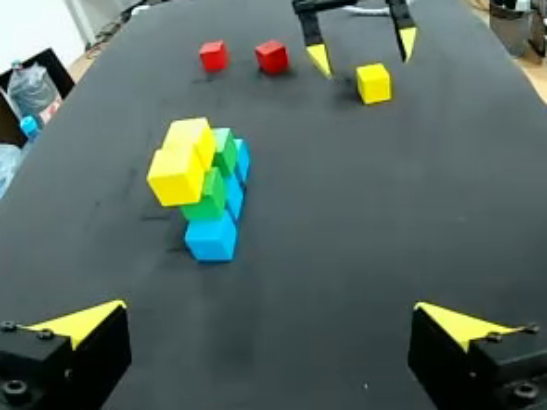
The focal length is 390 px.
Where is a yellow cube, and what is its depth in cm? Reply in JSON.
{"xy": [173, 175], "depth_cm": 26.2}
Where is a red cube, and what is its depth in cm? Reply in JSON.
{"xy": [216, 56], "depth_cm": 52.4}
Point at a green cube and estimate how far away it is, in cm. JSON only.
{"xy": [210, 205], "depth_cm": 29.0}
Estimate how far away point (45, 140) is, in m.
0.519
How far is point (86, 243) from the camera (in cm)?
35.2
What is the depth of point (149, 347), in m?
0.263
